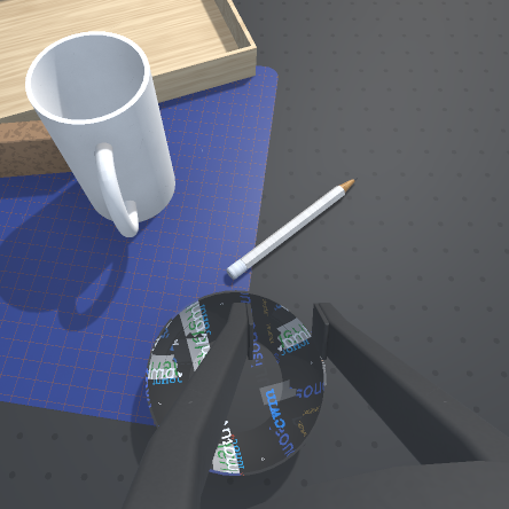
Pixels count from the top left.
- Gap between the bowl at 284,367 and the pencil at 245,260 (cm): 3 centimetres
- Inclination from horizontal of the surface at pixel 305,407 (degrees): 54 degrees
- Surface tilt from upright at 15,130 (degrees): 90 degrees
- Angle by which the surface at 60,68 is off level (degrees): 90 degrees
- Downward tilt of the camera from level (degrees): 66 degrees
